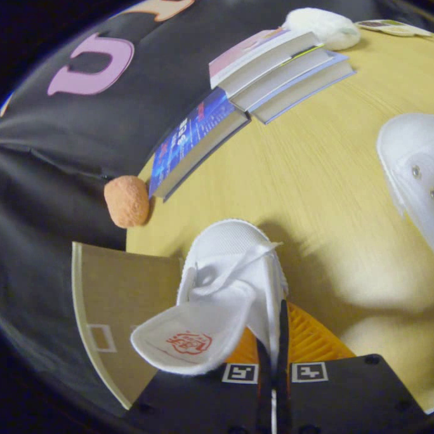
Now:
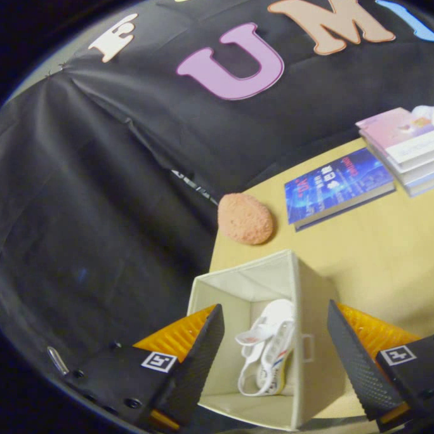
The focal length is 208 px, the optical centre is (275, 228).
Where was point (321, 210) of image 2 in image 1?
[168, 174]
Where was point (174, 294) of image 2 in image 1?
hidden
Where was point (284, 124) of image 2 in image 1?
[154, 91]
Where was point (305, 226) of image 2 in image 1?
[169, 194]
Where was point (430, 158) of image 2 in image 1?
[272, 64]
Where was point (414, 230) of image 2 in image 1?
[264, 172]
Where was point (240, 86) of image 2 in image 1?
[101, 78]
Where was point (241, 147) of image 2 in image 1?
[124, 128]
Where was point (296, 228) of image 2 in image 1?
[163, 199]
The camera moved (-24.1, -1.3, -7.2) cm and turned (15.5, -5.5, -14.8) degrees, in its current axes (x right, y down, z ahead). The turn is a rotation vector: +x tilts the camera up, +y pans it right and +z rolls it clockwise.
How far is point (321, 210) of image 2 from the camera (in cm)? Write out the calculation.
In image 1: (168, 174)
Lens distortion: too large to triangulate
Estimated depth ~ 44.7 cm
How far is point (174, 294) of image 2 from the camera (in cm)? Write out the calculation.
In image 1: hidden, so can't triangulate
Estimated depth ~ 57.1 cm
